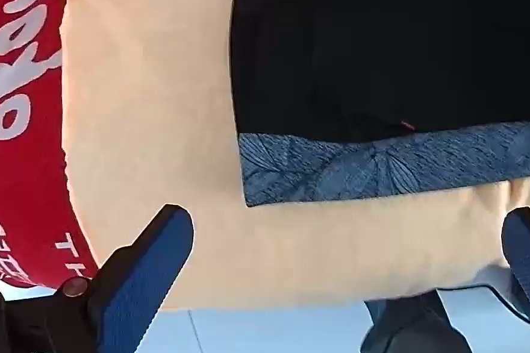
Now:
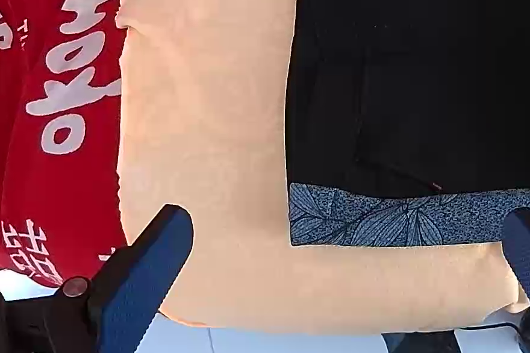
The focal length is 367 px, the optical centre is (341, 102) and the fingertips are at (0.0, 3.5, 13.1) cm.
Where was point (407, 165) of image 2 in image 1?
[369, 108]
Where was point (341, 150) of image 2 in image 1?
[295, 98]
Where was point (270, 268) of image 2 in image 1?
[227, 235]
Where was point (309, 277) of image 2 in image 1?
[271, 241]
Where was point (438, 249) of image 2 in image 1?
[415, 197]
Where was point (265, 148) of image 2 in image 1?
[213, 105]
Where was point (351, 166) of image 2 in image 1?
[308, 115]
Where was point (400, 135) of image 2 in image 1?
[359, 72]
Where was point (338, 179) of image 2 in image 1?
[294, 128]
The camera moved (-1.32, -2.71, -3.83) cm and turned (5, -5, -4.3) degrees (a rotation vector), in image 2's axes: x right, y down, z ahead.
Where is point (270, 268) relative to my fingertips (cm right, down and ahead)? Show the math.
Same point in image 1: (227, 235)
Lens distortion: too large to triangulate
Depth by eye ≈ 35.0 cm
Right of the camera ≈ -7.4 cm
Down from the camera ≈ 17.3 cm
Offset = (right, down, depth) - fingertips = (-7.4, 17.3, 35.0) - (0.0, 3.5, 13.1) = (-7.4, 13.8, 21.9) cm
Between the fingers? no
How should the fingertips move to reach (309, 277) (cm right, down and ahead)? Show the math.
Same point in image 1: (271, 241)
Lens distortion: too large to triangulate
Depth by eye ≈ 34.4 cm
Right of the camera ≈ -3.2 cm
Down from the camera ≈ 17.9 cm
Offset = (right, down, depth) - fingertips = (-3.2, 17.9, 34.4) - (0.0, 3.5, 13.1) = (-3.2, 14.4, 21.3) cm
Between the fingers? no
